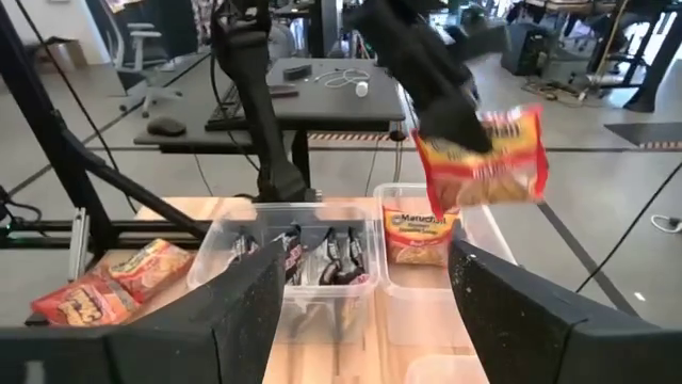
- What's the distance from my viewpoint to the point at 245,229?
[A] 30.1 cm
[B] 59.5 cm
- [B]
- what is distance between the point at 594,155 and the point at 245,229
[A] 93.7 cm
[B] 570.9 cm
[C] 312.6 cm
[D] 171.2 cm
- [C]
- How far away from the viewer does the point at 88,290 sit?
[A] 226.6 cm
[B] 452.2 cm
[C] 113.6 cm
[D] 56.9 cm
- [D]
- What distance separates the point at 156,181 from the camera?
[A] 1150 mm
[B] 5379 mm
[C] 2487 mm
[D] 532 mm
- [C]
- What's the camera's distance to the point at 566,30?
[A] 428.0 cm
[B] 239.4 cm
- [A]
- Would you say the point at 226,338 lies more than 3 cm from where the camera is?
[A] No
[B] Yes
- [B]
